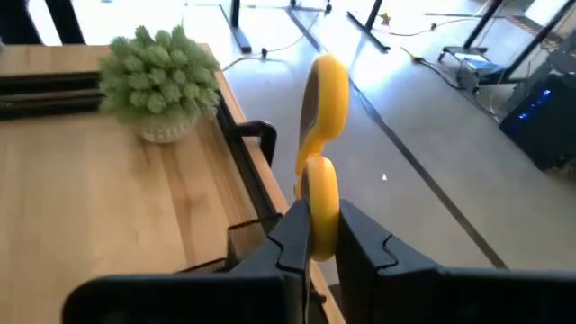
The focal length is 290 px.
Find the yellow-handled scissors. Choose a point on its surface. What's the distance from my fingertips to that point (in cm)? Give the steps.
Where the fingertips would meet: pixel (322, 212), depth ≈ 10.9 cm
Yellow-handled scissors: pixel (325, 103), depth ≈ 10.1 cm
Ahead = object depth - fingertip depth = 10.1 - 10.9 = -0.8 cm
Right of the fingertips ≈ 0.0 cm
Down from the fingertips ≈ -3.9 cm
Total distance = √(ahead² + right² + down²) = √((-0.8)² + 0.0² + (-3.9)²) = 4.0 cm
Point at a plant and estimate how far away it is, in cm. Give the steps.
Location: (158, 84)
Edge pixels: (158, 31), (160, 117)
Apparent size = √((160 - 158)² + (117 - 31)²) = 86 px
Real size ≈ 10.8 cm
Distance = focal length · real size / apparent size = 290 · 10.8 / 86 = 36.4 cm
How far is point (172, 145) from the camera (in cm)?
42.5
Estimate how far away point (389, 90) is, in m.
2.32
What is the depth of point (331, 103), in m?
0.10
